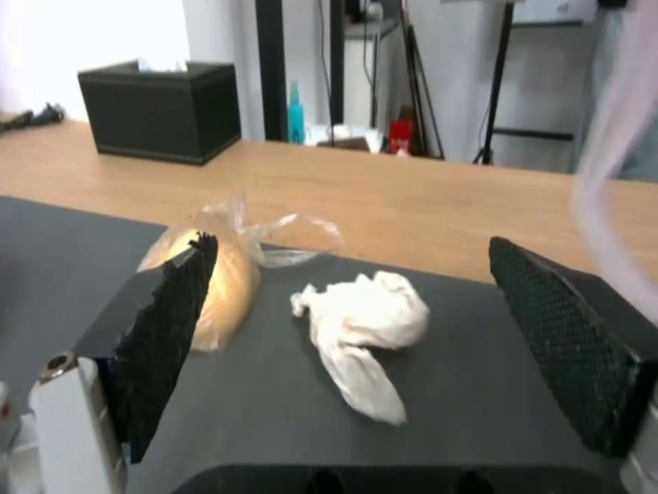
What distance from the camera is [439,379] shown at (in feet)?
0.705

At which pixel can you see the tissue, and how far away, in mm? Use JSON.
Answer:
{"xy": [363, 322], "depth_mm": 208}

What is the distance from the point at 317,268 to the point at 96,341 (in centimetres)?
23.4

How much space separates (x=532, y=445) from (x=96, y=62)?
30.58 inches

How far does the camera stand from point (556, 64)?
2.154 m

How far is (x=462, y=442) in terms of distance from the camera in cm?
18.5

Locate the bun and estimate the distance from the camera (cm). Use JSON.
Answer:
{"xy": [226, 281], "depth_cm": 23.5}

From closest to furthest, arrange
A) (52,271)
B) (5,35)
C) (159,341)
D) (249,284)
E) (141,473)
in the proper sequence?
(159,341), (141,473), (249,284), (52,271), (5,35)

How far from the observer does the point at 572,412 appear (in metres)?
0.086

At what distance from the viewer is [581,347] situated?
82 mm

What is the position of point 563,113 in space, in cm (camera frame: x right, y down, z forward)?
(157.4, -68.0, 224.4)

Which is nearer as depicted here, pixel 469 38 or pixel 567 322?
pixel 567 322

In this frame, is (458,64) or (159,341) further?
(458,64)

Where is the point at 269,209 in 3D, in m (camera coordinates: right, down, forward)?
(-0.073, -0.033, 0.391)

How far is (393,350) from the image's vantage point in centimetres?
23.3

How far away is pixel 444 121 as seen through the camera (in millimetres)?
2526

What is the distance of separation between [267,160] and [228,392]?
341 millimetres

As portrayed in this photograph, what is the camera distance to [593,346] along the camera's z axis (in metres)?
0.079

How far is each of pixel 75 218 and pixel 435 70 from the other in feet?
8.141
